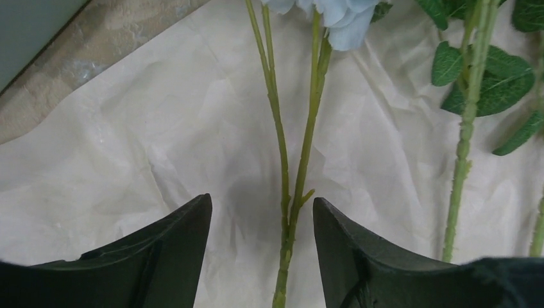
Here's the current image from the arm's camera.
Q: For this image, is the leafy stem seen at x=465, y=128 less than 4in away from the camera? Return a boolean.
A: false
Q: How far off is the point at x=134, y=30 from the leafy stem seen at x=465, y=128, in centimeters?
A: approximately 19.5cm
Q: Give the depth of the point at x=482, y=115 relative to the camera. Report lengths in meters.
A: approximately 0.152m
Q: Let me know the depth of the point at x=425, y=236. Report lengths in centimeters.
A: approximately 16.6cm
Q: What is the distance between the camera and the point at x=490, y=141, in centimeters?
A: approximately 15.8cm
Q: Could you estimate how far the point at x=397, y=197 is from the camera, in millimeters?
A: approximately 164mm
